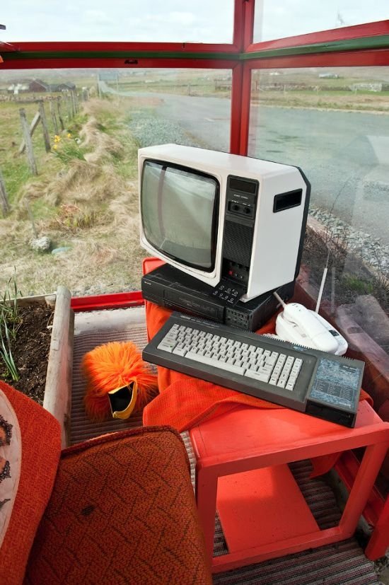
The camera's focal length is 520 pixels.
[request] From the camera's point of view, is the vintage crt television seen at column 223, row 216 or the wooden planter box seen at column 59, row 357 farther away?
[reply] the wooden planter box
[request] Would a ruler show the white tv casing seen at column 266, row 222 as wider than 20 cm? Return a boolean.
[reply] true
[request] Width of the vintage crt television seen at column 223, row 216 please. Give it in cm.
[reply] 34.2 cm
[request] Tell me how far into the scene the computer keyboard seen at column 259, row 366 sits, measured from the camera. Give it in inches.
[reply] 47.5 in
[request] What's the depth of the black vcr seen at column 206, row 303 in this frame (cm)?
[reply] 138.9 cm
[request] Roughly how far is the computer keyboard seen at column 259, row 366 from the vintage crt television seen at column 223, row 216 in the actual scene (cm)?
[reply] 38.8 cm
